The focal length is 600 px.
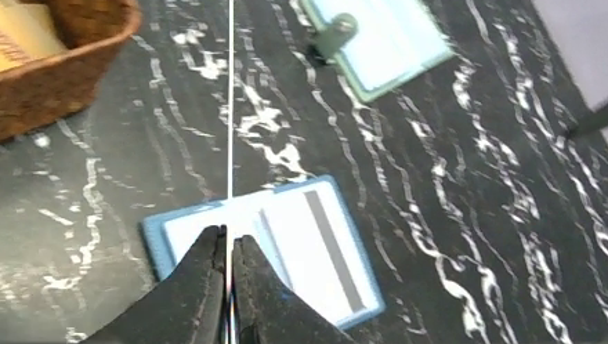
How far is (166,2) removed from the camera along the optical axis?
1.358ft

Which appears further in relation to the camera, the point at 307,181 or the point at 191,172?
the point at 307,181

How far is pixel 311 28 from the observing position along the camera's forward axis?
1.642ft

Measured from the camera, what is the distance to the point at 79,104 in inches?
12.98

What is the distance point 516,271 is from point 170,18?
0.364m

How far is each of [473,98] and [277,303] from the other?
0.549 m

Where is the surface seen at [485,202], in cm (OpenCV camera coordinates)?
(16.1, 2.7, 55.7)

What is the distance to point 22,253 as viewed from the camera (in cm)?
29.2

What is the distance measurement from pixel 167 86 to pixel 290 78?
0.109 metres

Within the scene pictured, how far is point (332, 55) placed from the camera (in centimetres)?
48.0

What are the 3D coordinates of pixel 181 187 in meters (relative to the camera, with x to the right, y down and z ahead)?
(-0.076, 0.009, 0.366)

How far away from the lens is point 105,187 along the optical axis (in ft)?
1.095

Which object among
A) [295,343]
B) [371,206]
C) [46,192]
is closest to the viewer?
[295,343]

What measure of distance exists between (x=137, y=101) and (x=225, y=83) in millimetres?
73

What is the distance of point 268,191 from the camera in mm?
403

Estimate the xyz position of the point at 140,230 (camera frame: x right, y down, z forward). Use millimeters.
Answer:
(-95, 33, 338)

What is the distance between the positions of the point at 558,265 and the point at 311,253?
305 millimetres

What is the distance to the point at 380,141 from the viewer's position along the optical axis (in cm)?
49.9

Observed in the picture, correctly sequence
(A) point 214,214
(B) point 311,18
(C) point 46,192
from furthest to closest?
(B) point 311,18, (A) point 214,214, (C) point 46,192

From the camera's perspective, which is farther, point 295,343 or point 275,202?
point 275,202

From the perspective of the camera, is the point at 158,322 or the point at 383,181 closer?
the point at 158,322

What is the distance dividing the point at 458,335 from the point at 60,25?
359 millimetres

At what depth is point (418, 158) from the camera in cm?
52.0
